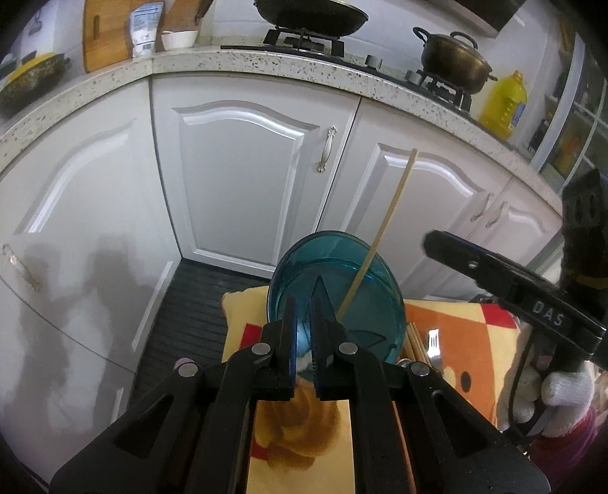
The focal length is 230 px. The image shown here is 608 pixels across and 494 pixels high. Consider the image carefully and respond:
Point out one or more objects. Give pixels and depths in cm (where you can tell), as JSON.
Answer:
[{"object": "fork", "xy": [433, 342], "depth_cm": 29.4}, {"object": "teal glass cup", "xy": [342, 288]}, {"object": "patterned tablecloth", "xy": [296, 437], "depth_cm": 19.7}, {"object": "wooden chopstick", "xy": [382, 228]}]

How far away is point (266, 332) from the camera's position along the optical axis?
92 millimetres

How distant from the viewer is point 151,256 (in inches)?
23.08

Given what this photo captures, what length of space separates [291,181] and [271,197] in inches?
2.87

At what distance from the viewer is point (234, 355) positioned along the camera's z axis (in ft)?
0.246

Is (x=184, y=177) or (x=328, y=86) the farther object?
(x=184, y=177)

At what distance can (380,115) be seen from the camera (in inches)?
14.90

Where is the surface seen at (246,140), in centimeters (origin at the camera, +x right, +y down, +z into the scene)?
(-11.6, -23.1, 45.2)

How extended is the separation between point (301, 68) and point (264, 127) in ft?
0.493

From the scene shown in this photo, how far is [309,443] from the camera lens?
194mm

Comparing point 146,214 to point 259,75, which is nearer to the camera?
point 259,75

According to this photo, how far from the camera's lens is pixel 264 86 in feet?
1.169

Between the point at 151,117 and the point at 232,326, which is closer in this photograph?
the point at 232,326

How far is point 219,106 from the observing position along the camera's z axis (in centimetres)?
39.3

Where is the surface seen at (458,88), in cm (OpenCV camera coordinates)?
(45.2, -45.9, 43.5)

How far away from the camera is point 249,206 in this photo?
598 mm

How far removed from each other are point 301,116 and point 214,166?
240 millimetres

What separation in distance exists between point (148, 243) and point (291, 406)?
56.7 cm
